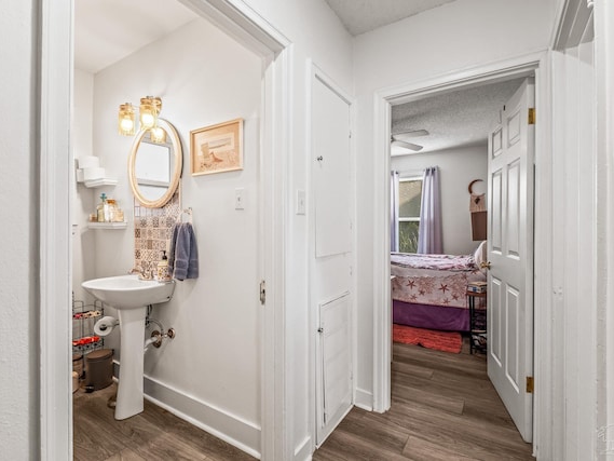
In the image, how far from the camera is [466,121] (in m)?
4.10

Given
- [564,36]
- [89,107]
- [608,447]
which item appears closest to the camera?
[608,447]

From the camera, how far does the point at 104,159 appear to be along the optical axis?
8.80 ft

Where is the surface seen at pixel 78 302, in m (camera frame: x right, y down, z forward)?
(-2.01, 0.63, 2.68)

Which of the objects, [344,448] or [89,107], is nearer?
[344,448]

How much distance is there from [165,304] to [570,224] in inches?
97.6

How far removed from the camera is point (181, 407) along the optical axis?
200cm

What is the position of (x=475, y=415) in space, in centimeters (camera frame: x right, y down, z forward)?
(111, 122, 197)

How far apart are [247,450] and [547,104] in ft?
8.10

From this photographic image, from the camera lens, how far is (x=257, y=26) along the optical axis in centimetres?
129

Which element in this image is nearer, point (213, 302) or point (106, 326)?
point (213, 302)

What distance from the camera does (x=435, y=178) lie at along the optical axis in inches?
229

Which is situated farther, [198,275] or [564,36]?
[198,275]

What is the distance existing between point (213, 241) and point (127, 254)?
1031 mm

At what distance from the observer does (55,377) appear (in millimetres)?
697

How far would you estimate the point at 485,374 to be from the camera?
254cm

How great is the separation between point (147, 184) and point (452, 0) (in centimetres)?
237

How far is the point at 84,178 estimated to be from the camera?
101 inches

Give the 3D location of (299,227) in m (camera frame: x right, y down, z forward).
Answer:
(-0.04, -0.02, 1.56)

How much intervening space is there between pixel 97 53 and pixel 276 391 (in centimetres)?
283

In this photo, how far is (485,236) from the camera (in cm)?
513

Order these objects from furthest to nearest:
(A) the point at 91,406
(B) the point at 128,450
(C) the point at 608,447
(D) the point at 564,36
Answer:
(A) the point at 91,406
(B) the point at 128,450
(D) the point at 564,36
(C) the point at 608,447

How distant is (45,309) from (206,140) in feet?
4.71
